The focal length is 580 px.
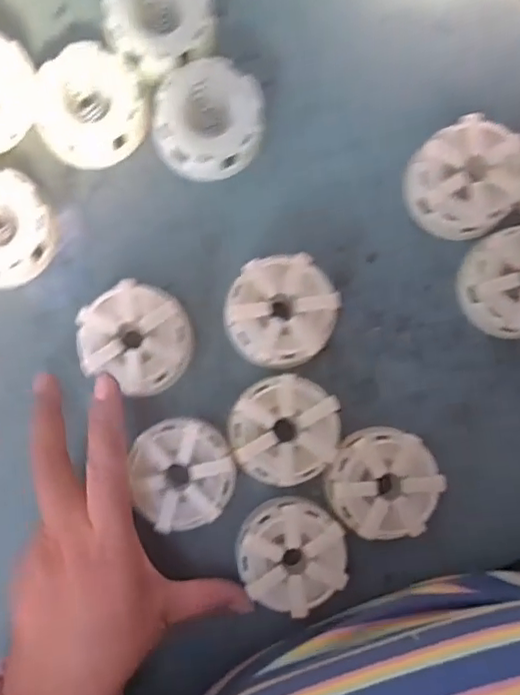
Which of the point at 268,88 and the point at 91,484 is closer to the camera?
the point at 91,484

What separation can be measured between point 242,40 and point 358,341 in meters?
0.21

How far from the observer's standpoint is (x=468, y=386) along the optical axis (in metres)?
0.38

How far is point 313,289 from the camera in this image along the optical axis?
1.157 ft

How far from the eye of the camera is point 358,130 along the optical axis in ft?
1.29

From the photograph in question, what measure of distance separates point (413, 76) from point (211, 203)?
15.4 cm

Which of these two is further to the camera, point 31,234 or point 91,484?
point 31,234

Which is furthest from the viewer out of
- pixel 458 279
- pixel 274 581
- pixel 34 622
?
pixel 458 279

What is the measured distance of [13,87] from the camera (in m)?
0.36

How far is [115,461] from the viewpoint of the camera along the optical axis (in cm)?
29.9

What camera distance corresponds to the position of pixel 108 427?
0.979 feet

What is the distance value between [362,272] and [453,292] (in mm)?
59

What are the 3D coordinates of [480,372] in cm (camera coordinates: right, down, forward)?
(14.1, 1.8, 37.6)

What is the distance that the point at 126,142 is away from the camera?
37.4 centimetres

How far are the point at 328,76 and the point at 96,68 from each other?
0.15 metres

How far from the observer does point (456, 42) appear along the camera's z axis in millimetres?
400

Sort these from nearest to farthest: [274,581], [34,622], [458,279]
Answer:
[34,622] < [274,581] < [458,279]

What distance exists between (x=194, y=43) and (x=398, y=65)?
131mm

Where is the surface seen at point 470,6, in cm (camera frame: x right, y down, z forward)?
(13.6, -21.6, 40.2)

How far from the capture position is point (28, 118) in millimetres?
369

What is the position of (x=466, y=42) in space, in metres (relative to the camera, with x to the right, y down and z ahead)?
(0.133, -0.194, 0.401)

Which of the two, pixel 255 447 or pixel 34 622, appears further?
pixel 255 447

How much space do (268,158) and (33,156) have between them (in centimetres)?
15.1
